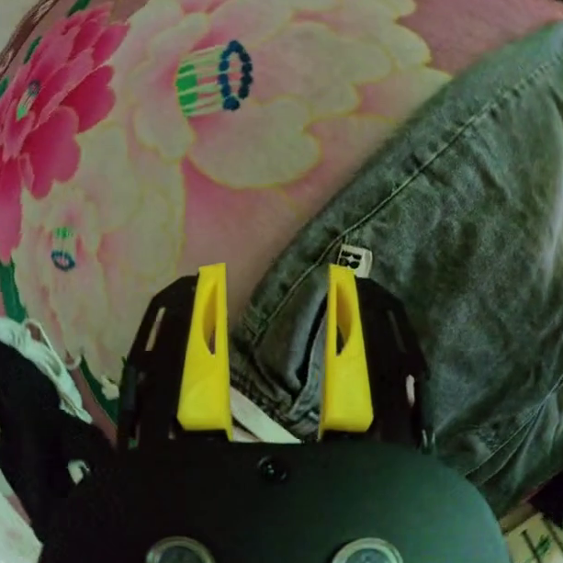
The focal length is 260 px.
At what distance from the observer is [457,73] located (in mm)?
230

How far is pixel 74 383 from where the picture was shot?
0.40 meters

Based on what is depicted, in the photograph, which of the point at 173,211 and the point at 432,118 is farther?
the point at 173,211

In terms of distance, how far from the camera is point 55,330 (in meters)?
0.40

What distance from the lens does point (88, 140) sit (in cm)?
34.8

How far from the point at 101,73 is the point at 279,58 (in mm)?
381

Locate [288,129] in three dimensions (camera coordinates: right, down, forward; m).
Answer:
(0.010, -0.186, 0.285)

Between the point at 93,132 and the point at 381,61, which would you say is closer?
the point at 381,61

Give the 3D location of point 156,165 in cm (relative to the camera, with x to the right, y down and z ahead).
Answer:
(-18.0, -16.5, 32.3)

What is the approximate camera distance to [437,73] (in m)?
0.24

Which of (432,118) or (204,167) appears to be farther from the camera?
(204,167)

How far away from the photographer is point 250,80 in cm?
28.8

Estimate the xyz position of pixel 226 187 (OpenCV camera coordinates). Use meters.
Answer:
(-0.069, -0.117, 0.306)

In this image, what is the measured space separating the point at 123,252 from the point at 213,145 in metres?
0.20

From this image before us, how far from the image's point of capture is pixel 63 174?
36.5 cm

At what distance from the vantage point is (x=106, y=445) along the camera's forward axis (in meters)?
0.38

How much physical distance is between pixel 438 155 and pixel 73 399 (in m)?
0.69

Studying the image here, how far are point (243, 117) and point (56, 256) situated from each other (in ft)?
1.40

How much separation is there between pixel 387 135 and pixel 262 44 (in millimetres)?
230

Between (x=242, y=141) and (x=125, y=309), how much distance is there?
29.5 centimetres

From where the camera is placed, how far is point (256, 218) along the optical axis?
30.1 centimetres
